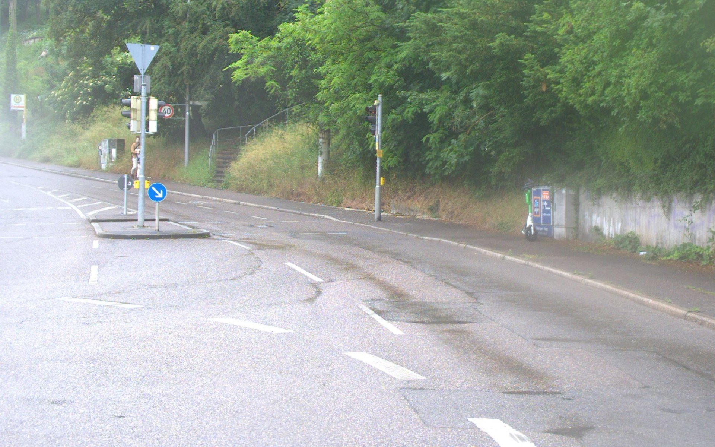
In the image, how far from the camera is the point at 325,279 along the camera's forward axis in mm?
19003

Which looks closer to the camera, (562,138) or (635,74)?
(635,74)

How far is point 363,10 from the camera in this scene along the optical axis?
34114mm

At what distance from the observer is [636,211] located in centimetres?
2421

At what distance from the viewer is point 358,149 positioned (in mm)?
38644

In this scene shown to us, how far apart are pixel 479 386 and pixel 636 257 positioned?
13.2 metres

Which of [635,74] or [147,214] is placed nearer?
[635,74]

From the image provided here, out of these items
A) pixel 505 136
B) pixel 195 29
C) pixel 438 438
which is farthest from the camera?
pixel 195 29

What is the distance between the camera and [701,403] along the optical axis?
30.9ft

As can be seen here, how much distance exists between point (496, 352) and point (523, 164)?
1939 cm

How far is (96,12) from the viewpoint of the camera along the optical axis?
53.4 metres

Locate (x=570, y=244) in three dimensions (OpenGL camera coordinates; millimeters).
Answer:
(4308, -518, -25490)

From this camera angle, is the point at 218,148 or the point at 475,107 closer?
the point at 475,107

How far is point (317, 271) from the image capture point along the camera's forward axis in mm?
20307

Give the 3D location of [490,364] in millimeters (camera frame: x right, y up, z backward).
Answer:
(1175, -1252, -11061)

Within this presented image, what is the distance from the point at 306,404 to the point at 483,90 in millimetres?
21948

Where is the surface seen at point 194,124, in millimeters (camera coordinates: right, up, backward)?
(-7364, 4290, -58602)

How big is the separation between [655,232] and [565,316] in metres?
9.00

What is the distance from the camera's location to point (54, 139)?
223 ft

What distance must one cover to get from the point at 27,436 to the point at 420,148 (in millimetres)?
28138

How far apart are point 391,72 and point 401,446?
89.2 feet

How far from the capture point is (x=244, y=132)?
55.1 meters

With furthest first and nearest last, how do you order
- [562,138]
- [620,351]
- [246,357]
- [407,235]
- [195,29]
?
1. [195,29]
2. [407,235]
3. [562,138]
4. [620,351]
5. [246,357]
